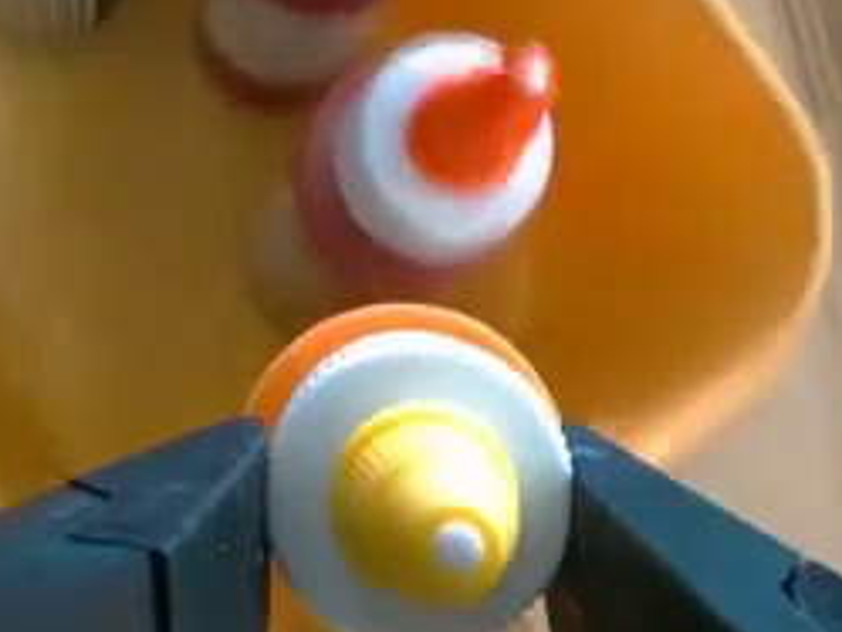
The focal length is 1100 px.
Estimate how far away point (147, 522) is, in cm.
7.1
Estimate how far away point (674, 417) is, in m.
0.169
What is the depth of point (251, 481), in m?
0.090
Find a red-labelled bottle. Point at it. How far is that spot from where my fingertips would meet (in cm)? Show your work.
Where the fingertips would meet: pixel (415, 470), depth ≈ 10.9 cm
Red-labelled bottle: pixel (421, 163), depth ≈ 14.4 cm
Forward = object depth − fingertip depth = 14.4 − 10.9 = 3.5 cm
Right of the fingertips ≈ 0.4 cm
Down from the fingertips ≈ -3.4 cm
Distance = √(forward² + right² + down²) = √(3.5² + 0.4² + (-3.4)²) = 4.9 cm
